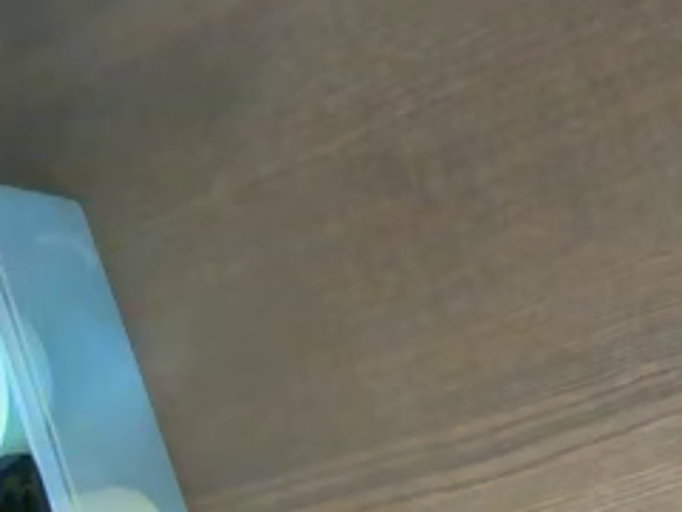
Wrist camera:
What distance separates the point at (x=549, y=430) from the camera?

16.6 inches from the camera.

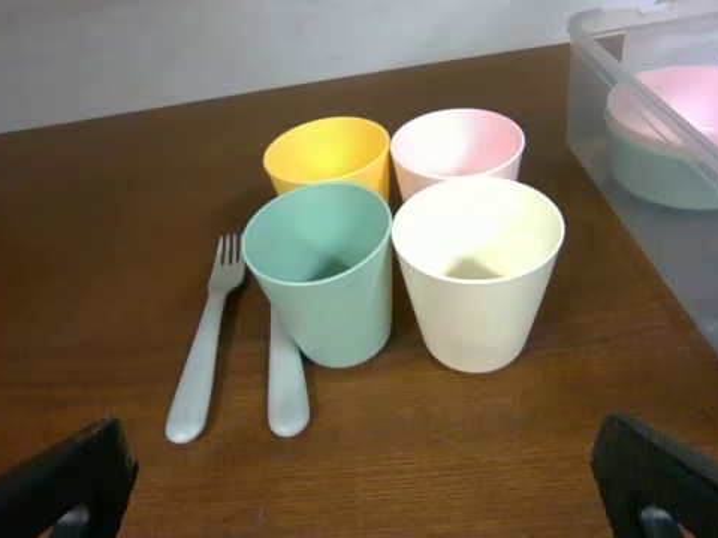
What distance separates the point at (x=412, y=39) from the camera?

22.1 inches from the camera.

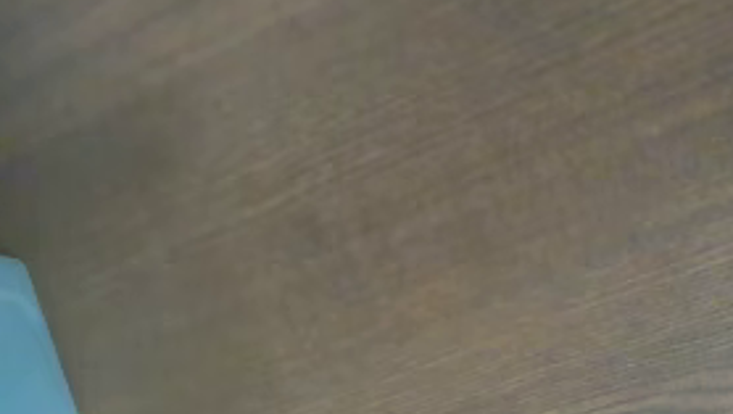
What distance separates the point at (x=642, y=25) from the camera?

16.4 inches from the camera.

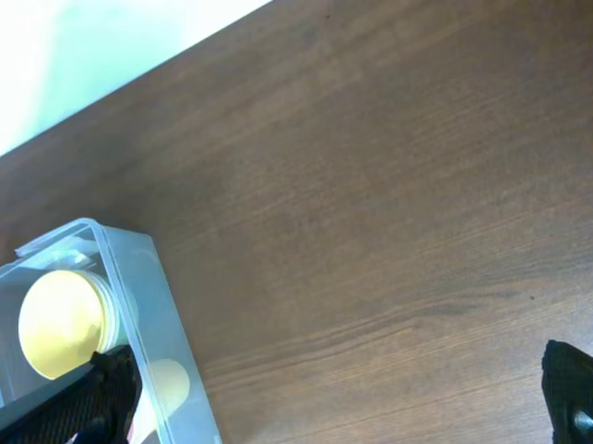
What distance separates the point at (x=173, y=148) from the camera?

20.6 inches from the camera.

